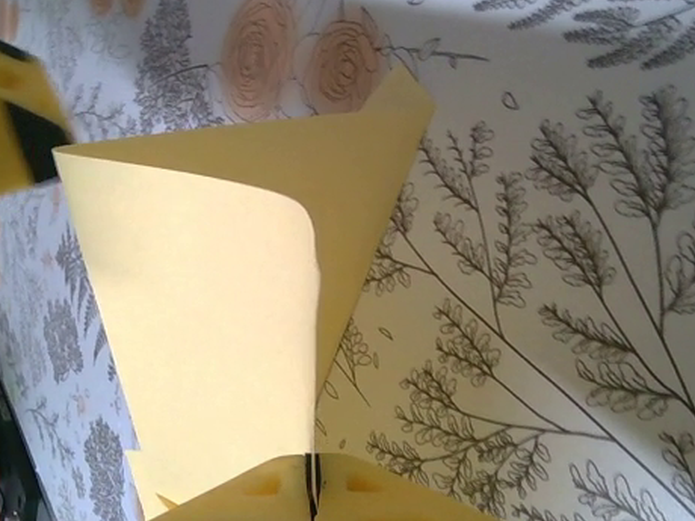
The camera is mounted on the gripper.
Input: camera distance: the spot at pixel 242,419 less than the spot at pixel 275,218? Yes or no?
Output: No.
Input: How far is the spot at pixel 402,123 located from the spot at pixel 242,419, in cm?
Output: Roughly 7.5 cm.
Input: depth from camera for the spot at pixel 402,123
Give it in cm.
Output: Roughly 13.3 cm.
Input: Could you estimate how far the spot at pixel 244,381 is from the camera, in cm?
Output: Roughly 12.4 cm.
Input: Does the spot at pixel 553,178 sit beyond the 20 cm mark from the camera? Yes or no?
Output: No.
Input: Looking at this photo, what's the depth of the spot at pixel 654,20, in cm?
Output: Roughly 9.9 cm.
